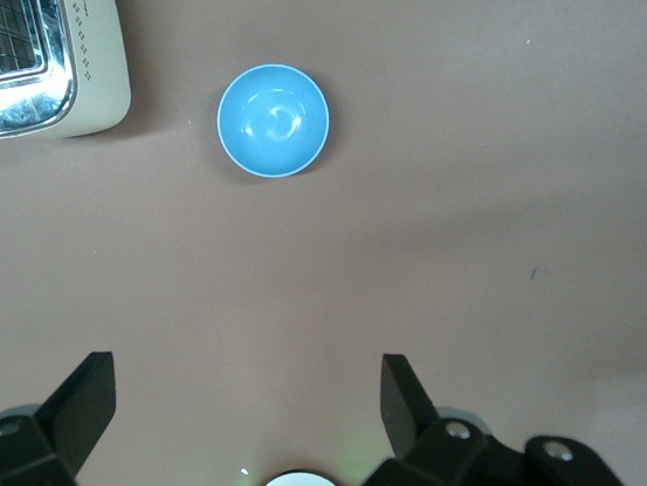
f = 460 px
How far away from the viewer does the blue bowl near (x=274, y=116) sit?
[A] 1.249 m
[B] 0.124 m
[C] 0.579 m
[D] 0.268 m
[C] 0.579 m

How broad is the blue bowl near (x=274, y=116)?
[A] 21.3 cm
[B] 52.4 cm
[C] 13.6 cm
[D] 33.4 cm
[C] 13.6 cm

